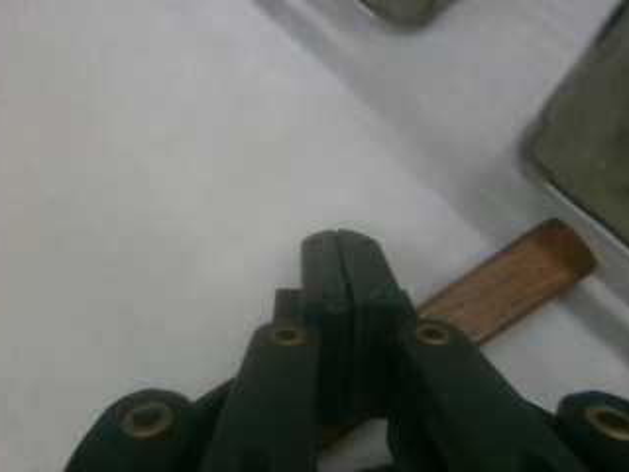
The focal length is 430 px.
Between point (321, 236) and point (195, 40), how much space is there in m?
0.082

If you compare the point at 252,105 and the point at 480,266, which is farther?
the point at 252,105

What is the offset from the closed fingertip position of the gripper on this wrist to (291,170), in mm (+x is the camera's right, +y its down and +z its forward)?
(-11, -26, 13)

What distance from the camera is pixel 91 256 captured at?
0.121m

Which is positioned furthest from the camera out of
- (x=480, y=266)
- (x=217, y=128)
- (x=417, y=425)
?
(x=217, y=128)

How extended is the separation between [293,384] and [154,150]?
0.319 feet

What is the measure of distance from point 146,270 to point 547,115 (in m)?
0.113

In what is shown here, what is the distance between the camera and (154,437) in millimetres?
52

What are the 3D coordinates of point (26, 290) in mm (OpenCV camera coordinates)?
(-83, 16, 119)

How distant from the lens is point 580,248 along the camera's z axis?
0.105 meters

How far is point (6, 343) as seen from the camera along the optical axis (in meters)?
0.115

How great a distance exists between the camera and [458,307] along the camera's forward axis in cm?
10.4

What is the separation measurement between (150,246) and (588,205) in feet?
0.390

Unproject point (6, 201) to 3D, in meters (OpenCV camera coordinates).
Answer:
(-0.095, -0.011, 0.128)

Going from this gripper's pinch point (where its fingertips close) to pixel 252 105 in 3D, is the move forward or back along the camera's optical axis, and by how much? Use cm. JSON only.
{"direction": "forward", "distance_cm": 2.0}

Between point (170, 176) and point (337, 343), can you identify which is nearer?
point (337, 343)

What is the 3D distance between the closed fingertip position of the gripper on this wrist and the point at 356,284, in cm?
3.4

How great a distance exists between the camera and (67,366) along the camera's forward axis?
0.112 meters

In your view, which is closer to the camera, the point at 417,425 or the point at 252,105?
the point at 417,425

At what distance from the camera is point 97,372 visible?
11.2 cm

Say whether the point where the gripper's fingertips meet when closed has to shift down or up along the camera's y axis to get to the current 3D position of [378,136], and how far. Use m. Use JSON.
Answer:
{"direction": "up", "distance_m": 0.036}

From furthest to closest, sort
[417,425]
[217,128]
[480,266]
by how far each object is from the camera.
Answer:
[217,128] → [480,266] → [417,425]

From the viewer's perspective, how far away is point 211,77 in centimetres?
13.6

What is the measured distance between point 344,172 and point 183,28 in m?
0.076

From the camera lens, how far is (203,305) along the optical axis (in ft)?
0.379

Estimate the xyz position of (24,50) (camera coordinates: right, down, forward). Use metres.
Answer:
(-0.101, -0.065, 0.144)

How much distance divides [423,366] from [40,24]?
6.67 inches
